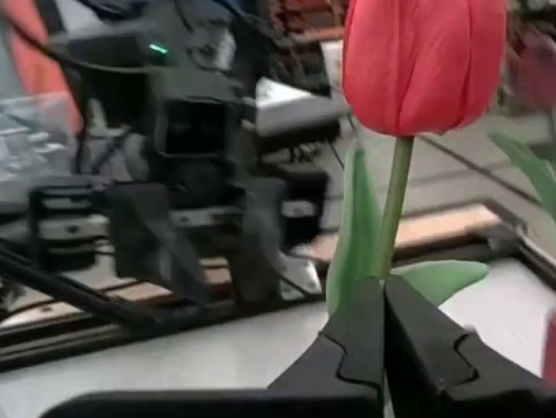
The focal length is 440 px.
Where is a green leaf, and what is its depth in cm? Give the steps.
Location: (352, 265)
Opposite edges: (340, 227), (378, 233)
Span in the image = sqrt((378 - 340)^2 + (233 - 227)^2) = 38 px
Actual span ≈ 1.1 cm
Depth = focal length * actual span / span in the image = 440 * 1.1 / 38 = 12.7 cm
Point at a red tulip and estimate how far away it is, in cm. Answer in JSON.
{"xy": [425, 22], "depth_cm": 10.0}
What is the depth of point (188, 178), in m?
0.290
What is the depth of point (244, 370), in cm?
48.5
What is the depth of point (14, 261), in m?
0.477
